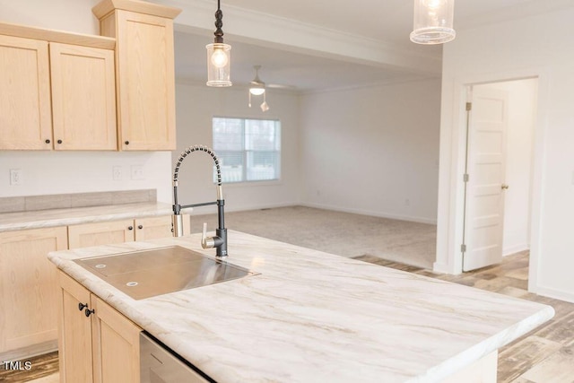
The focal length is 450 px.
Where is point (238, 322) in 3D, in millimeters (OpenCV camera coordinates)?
(-133, 356, 1214)

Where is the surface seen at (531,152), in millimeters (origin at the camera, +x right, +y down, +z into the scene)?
(3205, -518, 5848)

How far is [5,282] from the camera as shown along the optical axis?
268 cm

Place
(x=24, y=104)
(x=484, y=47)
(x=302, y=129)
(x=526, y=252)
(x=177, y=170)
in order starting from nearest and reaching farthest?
(x=177, y=170), (x=24, y=104), (x=484, y=47), (x=526, y=252), (x=302, y=129)

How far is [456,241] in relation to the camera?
4773mm

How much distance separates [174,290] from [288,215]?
24.6 feet

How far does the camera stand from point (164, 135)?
3.56m

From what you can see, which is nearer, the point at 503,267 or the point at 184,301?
the point at 184,301

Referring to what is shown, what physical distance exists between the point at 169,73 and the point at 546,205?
347cm

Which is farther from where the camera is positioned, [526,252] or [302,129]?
[302,129]

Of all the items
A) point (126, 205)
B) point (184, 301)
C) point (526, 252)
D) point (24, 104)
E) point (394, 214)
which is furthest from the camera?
point (394, 214)

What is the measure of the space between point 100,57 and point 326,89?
22.9 feet

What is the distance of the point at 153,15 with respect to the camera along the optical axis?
3.39 meters

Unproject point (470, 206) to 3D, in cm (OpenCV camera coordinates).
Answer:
(196, 16, 477)

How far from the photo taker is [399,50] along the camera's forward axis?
5.65m

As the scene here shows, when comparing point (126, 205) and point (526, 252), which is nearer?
point (126, 205)

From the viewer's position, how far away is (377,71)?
7547 mm

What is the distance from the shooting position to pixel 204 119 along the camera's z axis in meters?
8.89

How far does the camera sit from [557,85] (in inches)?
153

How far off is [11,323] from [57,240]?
0.56m

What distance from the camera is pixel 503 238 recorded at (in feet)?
18.2

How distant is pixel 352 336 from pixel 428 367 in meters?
0.21

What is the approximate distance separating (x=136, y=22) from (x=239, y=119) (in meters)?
6.27
